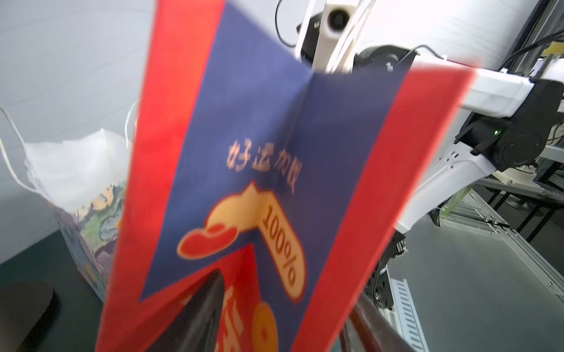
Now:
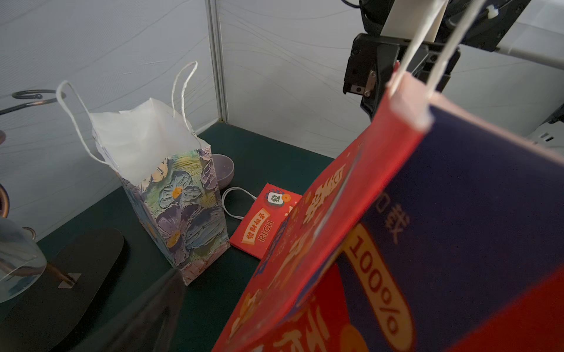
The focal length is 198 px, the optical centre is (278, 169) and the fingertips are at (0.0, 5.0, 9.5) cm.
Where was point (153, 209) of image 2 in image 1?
[91, 241]
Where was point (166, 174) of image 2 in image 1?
[111, 202]
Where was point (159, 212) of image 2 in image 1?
[99, 245]
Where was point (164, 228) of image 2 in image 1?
[105, 264]
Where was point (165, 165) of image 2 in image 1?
[111, 192]
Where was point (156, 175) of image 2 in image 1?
[98, 202]
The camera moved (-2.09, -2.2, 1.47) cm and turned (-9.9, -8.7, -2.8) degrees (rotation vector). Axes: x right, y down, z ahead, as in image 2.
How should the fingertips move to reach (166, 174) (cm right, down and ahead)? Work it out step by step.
Match in image 1: (111, 202)
Lens distortion: small, but non-square pixels can throw off triangulation
Depth ~ 26.0 cm
Right of the camera = (x - centre x) * depth / focal length = (166 - 278) * 26.0 / 198 = -14.7 cm
Down from the camera = (y - centre y) * depth / focal length = (174 - 169) * 26.0 / 198 = 0.7 cm
From the fingertips = (right, down, depth) - fingertips = (-14.7, 0.7, 26.0) - (0.0, 5.0, 9.5) = (-14.7, -4.3, 16.5) cm
Would closing now pinch that exact spot? no
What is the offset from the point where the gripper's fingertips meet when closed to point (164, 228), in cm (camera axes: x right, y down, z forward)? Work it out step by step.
Match in image 1: (105, 264)
Lens distortion: small, but non-square pixels can throw off triangulation
Depth ~ 27.5 cm
Right of the camera ~ -15.8 cm
Down from the camera ~ 7.7 cm
From the fingertips = (right, down, depth) - fingertips = (-15.8, 7.7, 27.5) - (0.0, 5.0, 9.5) = (-15.8, 2.7, 18.0) cm
Would closing now pinch that exact spot? no
